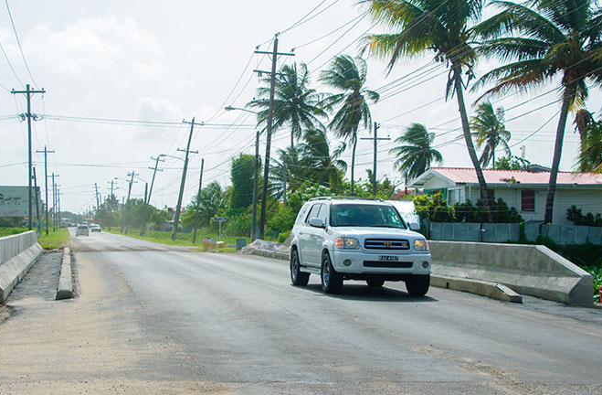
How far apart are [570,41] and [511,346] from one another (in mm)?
23307

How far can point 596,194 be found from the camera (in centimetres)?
3820

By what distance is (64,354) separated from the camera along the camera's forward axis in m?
6.97

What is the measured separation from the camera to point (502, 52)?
28.4 meters

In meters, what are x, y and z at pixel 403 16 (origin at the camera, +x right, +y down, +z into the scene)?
(4.54, -8.02, 28.65)

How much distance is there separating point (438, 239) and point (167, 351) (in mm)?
27245

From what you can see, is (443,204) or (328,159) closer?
(443,204)

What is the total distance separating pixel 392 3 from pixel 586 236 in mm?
14609

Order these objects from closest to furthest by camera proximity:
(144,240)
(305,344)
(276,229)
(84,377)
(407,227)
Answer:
(84,377) → (305,344) → (407,227) → (276,229) → (144,240)

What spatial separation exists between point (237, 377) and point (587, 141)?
20698 mm

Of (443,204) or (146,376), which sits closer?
(146,376)

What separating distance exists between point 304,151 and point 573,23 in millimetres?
32372

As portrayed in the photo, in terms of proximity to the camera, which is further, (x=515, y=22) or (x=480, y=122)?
(x=480, y=122)

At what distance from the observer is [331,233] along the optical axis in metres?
12.6

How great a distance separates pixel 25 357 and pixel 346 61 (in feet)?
157

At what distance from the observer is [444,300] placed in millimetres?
12070

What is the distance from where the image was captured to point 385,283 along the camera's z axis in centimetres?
1549

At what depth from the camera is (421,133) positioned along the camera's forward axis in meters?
62.8

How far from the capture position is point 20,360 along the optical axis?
665 cm

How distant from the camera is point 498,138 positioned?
59.7 meters

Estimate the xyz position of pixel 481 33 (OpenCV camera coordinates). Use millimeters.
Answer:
(7902, -7167, 28254)

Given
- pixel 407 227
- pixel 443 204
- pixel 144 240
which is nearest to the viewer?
pixel 407 227

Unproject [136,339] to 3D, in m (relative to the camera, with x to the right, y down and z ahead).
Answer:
(-1.99, 1.72, 7.77)
